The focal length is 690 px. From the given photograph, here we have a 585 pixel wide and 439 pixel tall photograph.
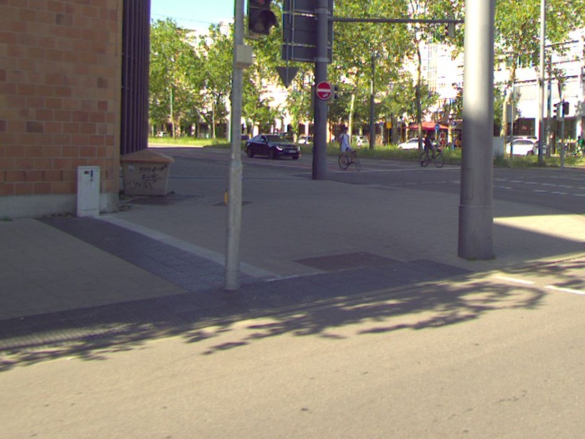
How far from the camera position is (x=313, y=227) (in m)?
11.4

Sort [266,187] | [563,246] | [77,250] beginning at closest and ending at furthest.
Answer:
[77,250], [563,246], [266,187]

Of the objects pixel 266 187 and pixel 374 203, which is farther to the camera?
pixel 266 187

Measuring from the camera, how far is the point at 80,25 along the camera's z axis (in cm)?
1206

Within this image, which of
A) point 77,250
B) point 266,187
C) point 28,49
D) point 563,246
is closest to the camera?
point 77,250

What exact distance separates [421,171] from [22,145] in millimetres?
19747

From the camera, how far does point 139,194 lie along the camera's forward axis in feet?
51.2

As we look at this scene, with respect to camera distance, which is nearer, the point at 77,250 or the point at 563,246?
the point at 77,250

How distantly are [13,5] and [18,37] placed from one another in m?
0.50

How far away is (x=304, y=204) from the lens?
14486 mm

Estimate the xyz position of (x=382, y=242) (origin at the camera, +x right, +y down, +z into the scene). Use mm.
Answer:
(1362, 318, 10286)

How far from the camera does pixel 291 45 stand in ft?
77.2

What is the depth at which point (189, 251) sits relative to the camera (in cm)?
921

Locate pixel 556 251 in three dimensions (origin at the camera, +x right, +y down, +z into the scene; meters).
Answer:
(3.79, 0.44, 9.68)

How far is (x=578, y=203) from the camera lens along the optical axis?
55.6 feet

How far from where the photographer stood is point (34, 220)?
11502mm

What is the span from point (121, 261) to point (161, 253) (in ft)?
1.95

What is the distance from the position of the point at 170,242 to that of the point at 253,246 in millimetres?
1162

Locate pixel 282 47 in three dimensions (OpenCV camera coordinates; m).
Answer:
(-0.31, -5.72, 23.45)

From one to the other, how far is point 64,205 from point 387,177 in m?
14.7

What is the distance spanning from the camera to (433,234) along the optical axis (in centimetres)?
1106

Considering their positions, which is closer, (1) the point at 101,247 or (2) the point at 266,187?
(1) the point at 101,247

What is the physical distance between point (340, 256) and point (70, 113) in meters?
5.89
